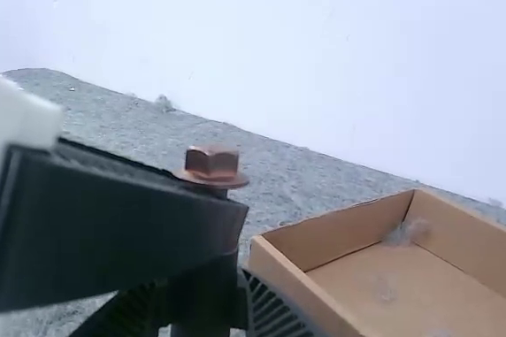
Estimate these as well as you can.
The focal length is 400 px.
| the copper bolt at x=211, y=165 → the cardboard box at x=332, y=261 length | 18.2 centimeters |
| the copper bolt at x=211, y=165 physical width | 1.6 centimeters |
